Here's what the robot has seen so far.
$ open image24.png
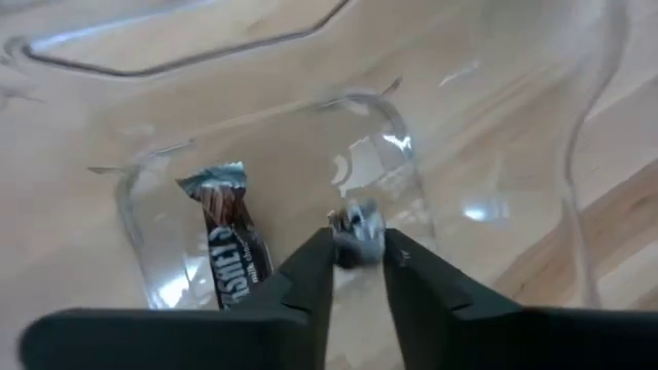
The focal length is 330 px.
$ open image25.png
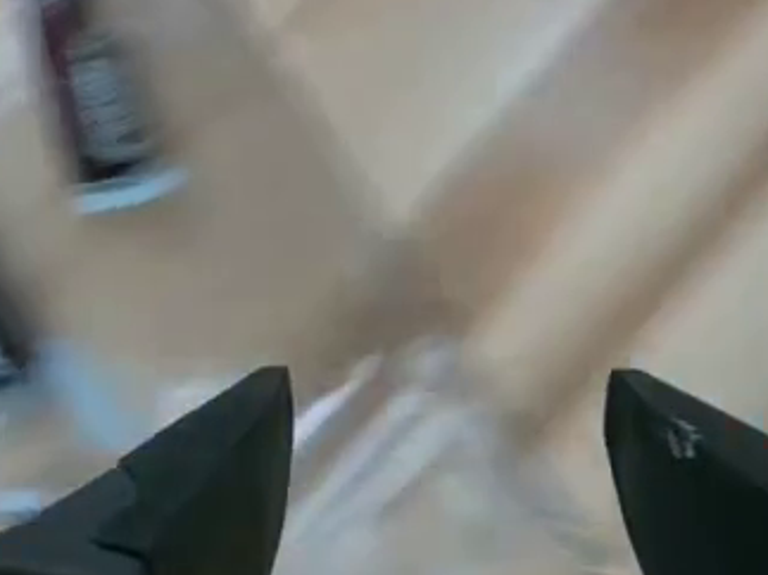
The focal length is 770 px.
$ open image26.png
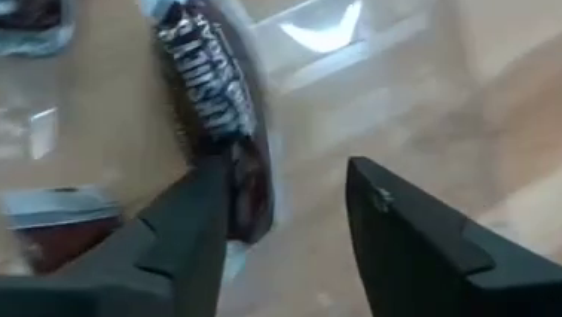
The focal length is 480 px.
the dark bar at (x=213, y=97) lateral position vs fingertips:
Left 18 mm
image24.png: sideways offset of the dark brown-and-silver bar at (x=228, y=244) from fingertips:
Left 55 mm
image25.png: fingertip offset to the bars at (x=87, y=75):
Left 98 mm, then up 34 mm, then forward 132 mm
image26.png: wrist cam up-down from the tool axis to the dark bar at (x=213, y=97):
Up 18 mm
